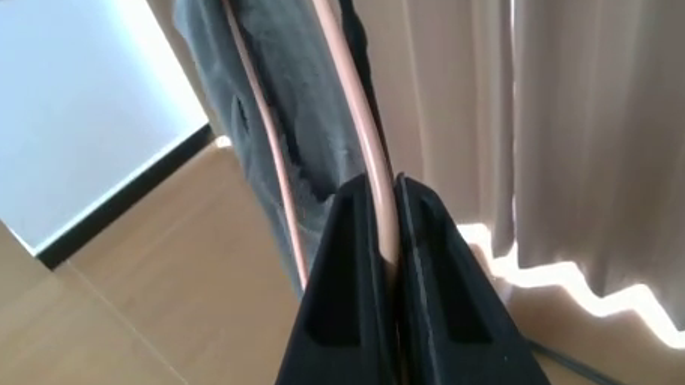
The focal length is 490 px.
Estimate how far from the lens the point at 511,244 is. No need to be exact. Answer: 1.20 metres
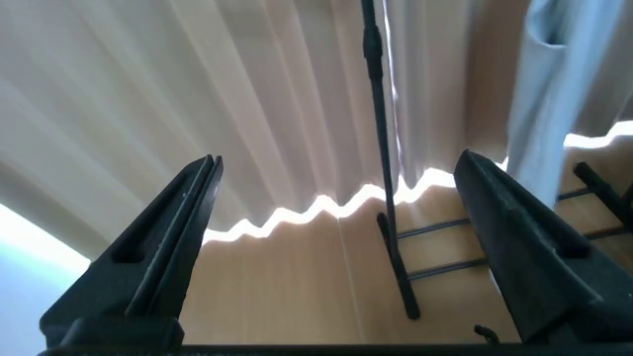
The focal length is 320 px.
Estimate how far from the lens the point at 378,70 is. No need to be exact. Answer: 0.56 metres
